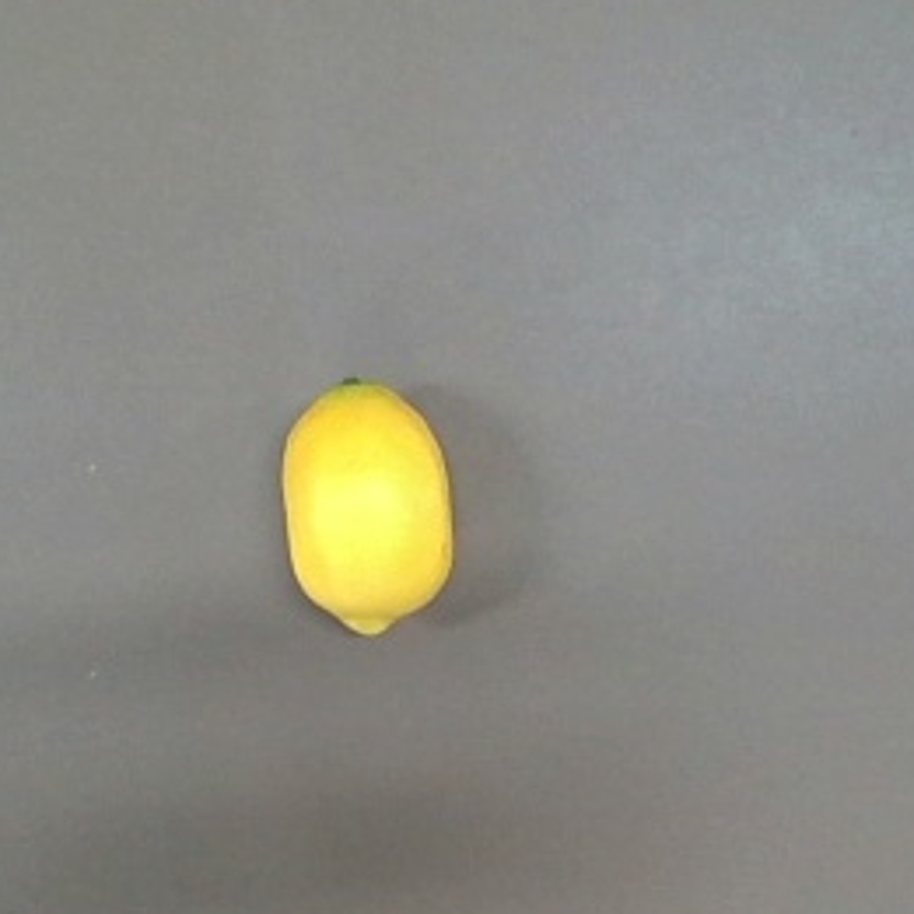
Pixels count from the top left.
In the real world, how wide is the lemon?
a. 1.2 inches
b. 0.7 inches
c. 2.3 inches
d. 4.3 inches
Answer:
c.
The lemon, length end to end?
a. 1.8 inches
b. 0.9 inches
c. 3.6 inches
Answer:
c.
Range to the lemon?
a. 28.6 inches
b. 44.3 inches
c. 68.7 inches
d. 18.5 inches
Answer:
d.
